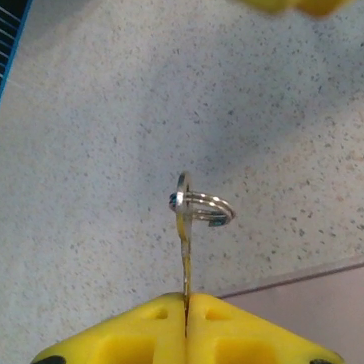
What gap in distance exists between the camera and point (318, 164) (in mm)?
243

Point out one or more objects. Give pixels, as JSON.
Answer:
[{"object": "key", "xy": [184, 260]}]

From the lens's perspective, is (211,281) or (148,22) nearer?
(211,281)

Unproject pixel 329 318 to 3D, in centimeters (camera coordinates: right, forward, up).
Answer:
(5.0, 13.2, -4.6)

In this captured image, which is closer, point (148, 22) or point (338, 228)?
point (338, 228)

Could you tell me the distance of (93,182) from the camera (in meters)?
0.38

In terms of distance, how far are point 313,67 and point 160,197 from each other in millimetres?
150

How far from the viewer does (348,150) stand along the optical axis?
23.4 cm

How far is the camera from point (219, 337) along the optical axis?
0.231 feet

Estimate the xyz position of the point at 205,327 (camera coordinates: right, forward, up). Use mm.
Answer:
(4, 74, -27)

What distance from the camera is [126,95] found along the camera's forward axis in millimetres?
389

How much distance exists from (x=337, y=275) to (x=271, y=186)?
127 mm

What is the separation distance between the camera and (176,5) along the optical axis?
384 mm

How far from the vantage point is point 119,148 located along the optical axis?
0.37 m

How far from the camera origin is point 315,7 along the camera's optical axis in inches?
3.90

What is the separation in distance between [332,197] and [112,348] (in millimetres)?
191

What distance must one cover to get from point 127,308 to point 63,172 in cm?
17.6

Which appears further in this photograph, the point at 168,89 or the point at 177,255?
the point at 168,89
